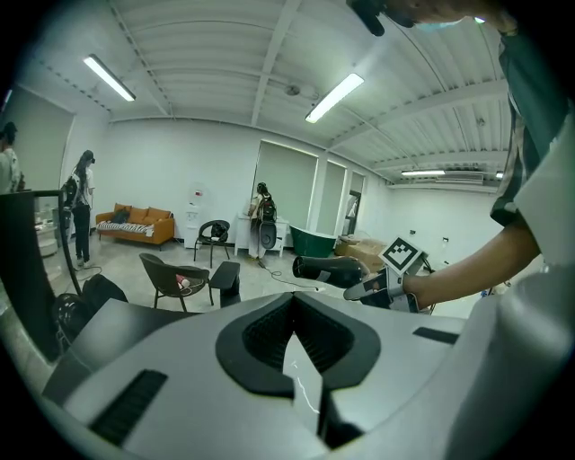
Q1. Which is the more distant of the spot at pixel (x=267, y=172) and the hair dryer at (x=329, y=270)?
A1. the spot at pixel (x=267, y=172)

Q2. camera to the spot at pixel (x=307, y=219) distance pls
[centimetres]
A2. 345.8 cm

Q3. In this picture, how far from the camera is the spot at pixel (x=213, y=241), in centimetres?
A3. 194.0 cm

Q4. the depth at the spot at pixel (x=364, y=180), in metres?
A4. 3.861 m

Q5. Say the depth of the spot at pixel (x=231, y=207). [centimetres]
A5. 274.1 cm

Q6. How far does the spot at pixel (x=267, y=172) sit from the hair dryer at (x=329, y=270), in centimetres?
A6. 300.7 cm

